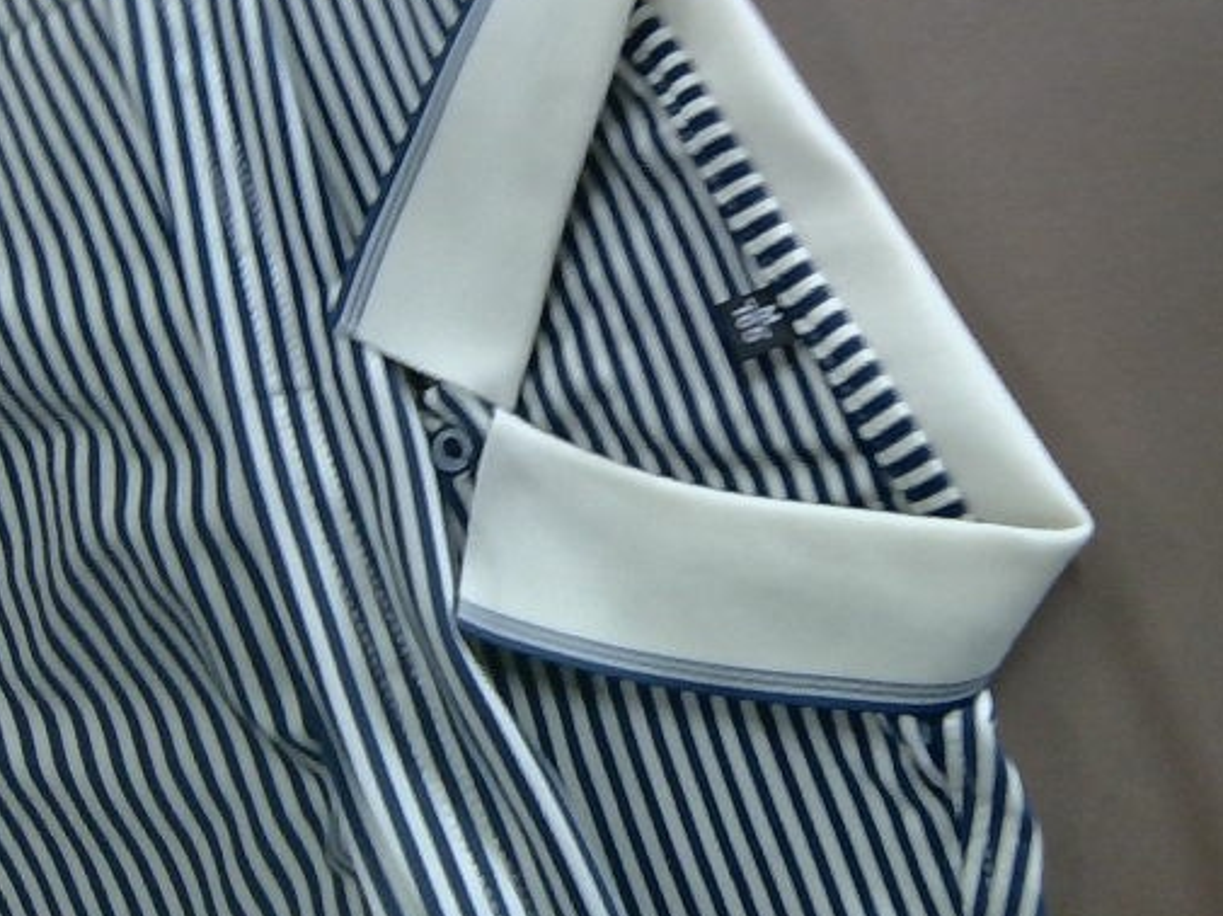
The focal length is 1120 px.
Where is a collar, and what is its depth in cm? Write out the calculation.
Position in the image: (601, 563)
Opposite edges: (445, 57), (860, 701)
Span in the image = √((860 - 445)² + (701 - 57)²) = 766 px
Physical span ≈ 16.7 cm
Depth = focal length × physical span / span in the image = 1120 × 16.7 / 766 = 24.4 cm
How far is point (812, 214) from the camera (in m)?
0.243
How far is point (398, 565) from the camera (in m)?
0.246
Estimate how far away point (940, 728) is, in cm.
22.7
